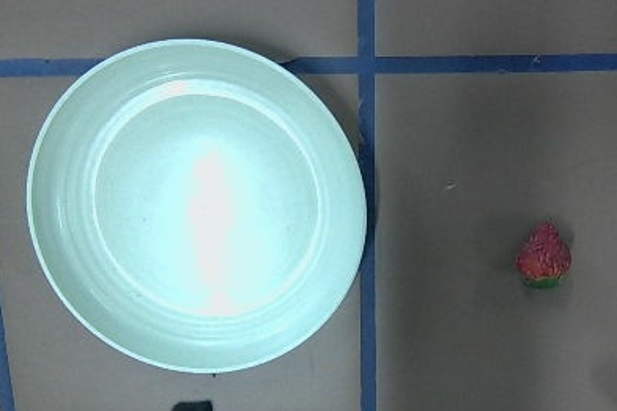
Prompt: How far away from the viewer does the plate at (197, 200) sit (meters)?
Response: 0.447 m.

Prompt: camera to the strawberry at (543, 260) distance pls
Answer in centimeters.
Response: 43.7 cm, roughly.

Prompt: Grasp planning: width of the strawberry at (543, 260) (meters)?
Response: Close to 0.031 m.

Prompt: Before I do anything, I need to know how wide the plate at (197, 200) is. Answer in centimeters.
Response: Probably around 19.7 cm.

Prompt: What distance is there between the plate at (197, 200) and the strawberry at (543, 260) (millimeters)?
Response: That's roughly 211 mm.

